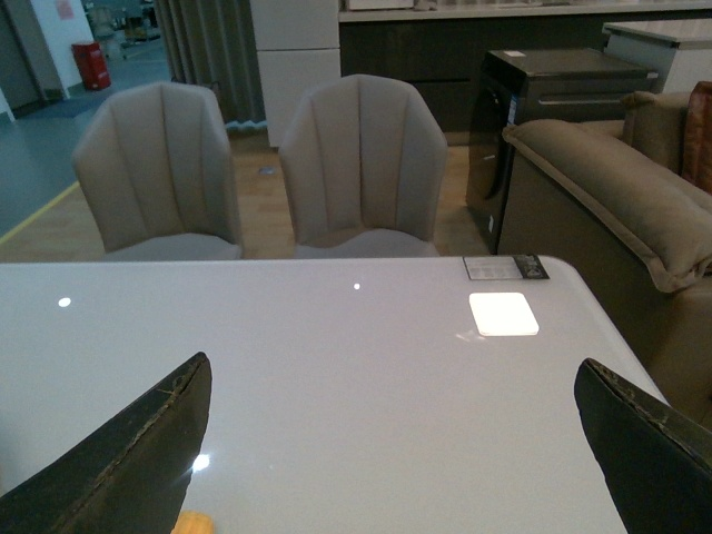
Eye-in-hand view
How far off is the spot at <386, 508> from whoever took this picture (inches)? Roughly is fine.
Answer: approx. 17 inches
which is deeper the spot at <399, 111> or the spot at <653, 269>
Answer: the spot at <399, 111>
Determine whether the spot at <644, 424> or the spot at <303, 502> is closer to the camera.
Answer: the spot at <644, 424>
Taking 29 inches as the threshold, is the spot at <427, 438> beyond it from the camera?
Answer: no
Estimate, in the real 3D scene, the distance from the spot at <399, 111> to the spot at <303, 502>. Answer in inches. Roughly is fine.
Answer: approx. 38 inches
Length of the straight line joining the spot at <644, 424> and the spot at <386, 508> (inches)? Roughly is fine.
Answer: approx. 16 inches
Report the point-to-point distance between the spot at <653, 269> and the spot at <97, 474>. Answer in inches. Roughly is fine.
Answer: approx. 45 inches
